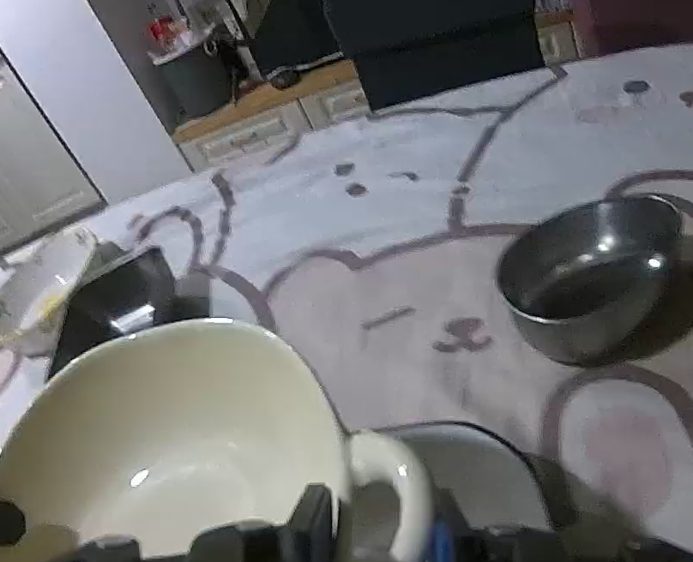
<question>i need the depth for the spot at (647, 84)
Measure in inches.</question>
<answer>About 20.2 inches</answer>
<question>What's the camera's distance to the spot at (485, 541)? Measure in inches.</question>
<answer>About 3.8 inches</answer>
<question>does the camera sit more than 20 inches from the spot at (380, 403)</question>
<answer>No</answer>
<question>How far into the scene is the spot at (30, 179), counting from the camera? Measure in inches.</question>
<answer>About 99.9 inches</answer>
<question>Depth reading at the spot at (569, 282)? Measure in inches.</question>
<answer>About 14.5 inches</answer>
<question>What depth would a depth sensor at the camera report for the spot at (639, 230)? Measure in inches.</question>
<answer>About 13.9 inches</answer>
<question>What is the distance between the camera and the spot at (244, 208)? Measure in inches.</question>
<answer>About 24.0 inches</answer>
